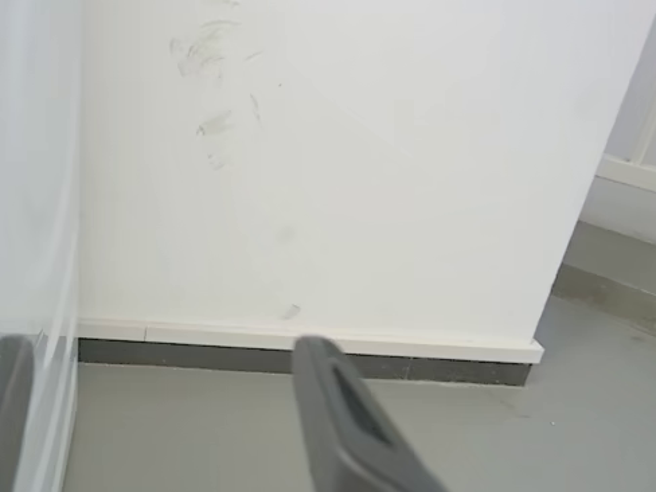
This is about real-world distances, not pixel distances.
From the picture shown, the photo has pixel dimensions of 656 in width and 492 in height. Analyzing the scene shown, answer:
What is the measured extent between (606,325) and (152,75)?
0.98 metres

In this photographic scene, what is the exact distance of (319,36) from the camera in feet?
2.86

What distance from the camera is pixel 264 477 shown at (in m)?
0.82

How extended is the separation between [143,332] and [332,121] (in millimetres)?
404

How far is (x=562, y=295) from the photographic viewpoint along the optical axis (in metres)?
1.50

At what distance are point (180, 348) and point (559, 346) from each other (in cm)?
68.3

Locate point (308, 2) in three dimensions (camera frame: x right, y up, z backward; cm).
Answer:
(-2.8, 29.2, -85.3)

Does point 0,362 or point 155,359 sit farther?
point 155,359

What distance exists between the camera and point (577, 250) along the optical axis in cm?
157.8

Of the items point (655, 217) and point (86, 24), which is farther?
point (655, 217)

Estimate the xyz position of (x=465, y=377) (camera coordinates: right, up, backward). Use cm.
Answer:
(20.9, -20.7, -111.0)

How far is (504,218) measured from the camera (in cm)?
102.0

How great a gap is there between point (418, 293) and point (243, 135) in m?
0.35

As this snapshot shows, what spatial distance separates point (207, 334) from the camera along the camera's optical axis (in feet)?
3.25

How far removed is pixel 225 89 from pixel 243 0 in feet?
0.34

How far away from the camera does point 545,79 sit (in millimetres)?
952

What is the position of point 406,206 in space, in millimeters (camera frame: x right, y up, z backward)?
(102, 53, -983)

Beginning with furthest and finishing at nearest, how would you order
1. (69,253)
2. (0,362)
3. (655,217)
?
(655,217) > (69,253) > (0,362)

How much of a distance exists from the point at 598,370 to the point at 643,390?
0.226ft

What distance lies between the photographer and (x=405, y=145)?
3.109 ft

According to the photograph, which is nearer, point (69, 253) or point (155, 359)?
point (69, 253)

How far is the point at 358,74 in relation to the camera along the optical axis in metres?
0.90

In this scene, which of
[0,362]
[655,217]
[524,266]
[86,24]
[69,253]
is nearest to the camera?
[0,362]
